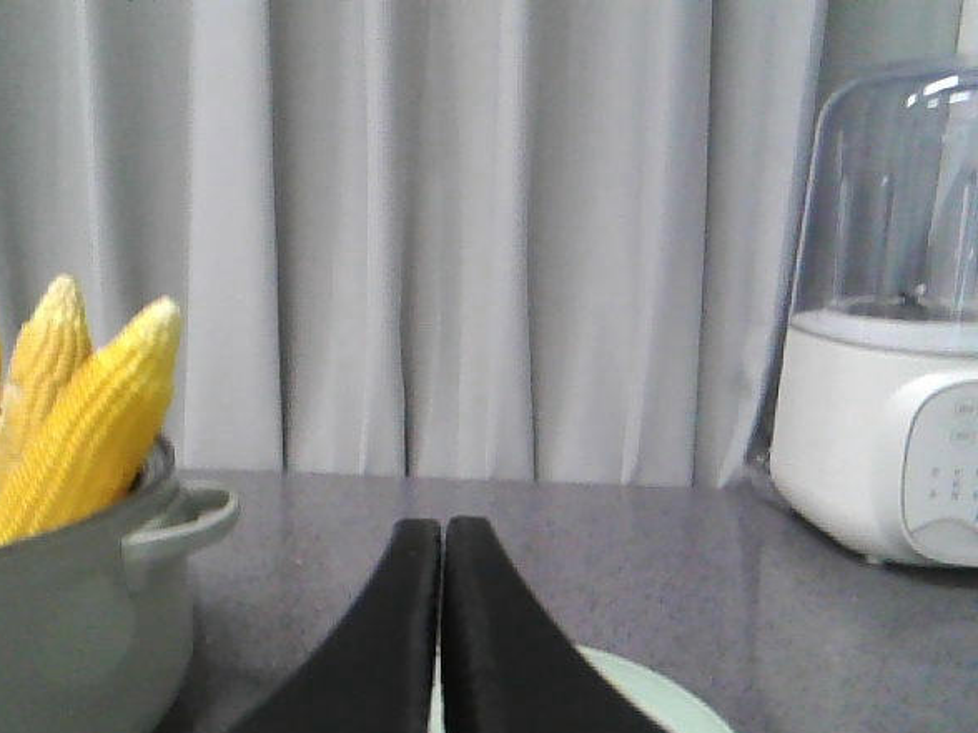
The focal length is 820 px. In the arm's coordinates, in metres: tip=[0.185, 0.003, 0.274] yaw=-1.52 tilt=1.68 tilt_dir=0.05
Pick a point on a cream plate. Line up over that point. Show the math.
Cream plate: at (672, 707)
Spot straight below the gripper: below the image
Gap right in the image ≈ 0.115 m
Gap up in the image ≈ 0.244 m
Image right, in the arm's axes = (cos(yaw), sin(yaw)) = (cos(-1.52), sin(-1.52)) = (0.051, -0.999)
Image up, in the arm's axes = (-sin(yaw), cos(yaw)) = (0.999, 0.051)
Move = gap right * image right + gap up * image up = 0.115 * (0.051, -0.999) + 0.244 * (0.999, 0.051) = (0.250, -0.102) m
Target = tip + move = (0.185, 0.003) + (0.250, -0.102) = (0.435, -0.099) m
Distance to move = sqrt(0.250^2 + (-0.102)^2) = 0.270 m
Lined up to begin with (within 0.02 m)? 0.270 >= 0.02, so no
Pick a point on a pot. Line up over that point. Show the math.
Pot: at (55, 639)
Spot straight below the gripper: below the image
Gap right in the image ≈ -0.155 m
Gap up in the image ≈ 0.188 m
Image right, in the arm's axes = (cos(yaw), sin(yaw)) = (cos(-1.52), sin(-1.52)) = (0.051, -0.999)
Image up, in the arm's axes = (-sin(yaw), cos(yaw)) = (0.999, 0.051)
Move = gap right * image right + gap up * image up = -0.155 * (0.051, -0.999) + 0.188 * (0.999, 0.051) = (0.180, 0.164) m
Target = tip + move = (0.185, 0.003) + (0.180, 0.164) = (0.365, 0.167) m
Distance to move = sqrt(0.180^2 + 0.164^2) = 0.244 m
Lined up to begin with (within 0.02 m)? 0.244 >= 0.02, so no
